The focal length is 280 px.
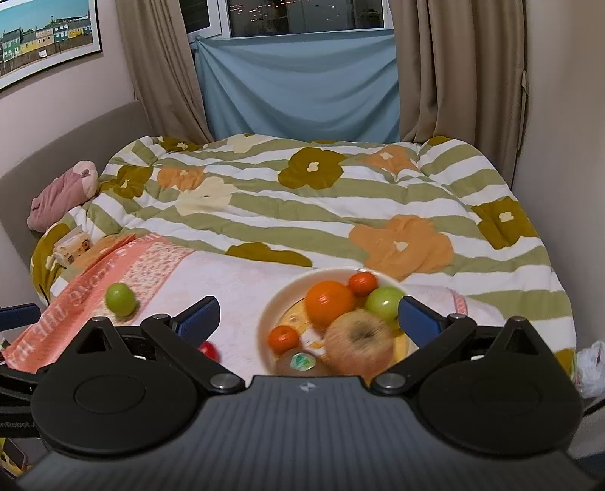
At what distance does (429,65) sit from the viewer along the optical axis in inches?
36.10

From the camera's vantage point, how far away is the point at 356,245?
0.722m

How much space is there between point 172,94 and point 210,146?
418 millimetres

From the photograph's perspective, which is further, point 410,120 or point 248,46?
point 248,46

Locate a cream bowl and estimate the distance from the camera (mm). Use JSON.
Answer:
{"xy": [265, 321], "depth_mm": 329}

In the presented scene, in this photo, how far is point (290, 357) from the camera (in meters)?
0.269

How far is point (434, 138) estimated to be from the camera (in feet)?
3.569

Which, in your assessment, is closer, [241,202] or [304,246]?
[304,246]

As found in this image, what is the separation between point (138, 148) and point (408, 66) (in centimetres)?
136.2

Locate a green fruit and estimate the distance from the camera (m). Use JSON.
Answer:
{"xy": [120, 298], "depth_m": 0.355}

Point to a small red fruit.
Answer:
[209,349]

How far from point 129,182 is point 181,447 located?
51.74 inches

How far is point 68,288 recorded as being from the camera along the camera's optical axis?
0.364 meters

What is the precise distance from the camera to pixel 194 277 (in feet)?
1.436

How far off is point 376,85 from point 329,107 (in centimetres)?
28.6

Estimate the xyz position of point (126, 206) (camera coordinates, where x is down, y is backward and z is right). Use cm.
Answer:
(-10.7, -98.5, -73.5)

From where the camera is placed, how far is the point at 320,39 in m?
1.202

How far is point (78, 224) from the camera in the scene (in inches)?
33.25

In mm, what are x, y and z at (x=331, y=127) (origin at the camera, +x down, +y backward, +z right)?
(-579, -1484, 139)

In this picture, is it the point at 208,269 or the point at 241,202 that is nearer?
the point at 208,269
